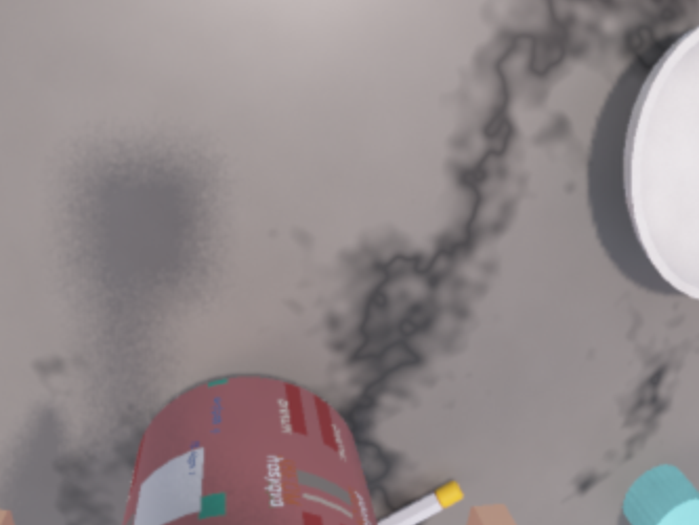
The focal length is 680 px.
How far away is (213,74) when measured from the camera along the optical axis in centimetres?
17.8

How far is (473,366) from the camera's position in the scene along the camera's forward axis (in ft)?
0.726

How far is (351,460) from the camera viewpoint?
7.48 inches

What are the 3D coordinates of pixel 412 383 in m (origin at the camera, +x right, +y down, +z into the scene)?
(0.021, 0.039, 0.220)

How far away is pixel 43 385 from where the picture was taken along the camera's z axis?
0.200 m

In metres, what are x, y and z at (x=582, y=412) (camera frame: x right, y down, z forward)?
(0.086, 0.054, 0.236)

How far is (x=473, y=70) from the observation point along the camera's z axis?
0.189 metres

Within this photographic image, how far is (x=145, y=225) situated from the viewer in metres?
0.189

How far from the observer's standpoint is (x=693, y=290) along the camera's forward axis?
0.648 ft

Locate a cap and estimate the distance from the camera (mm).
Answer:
[666, 511], 231 mm

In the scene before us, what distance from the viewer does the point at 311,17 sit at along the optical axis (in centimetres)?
17.7
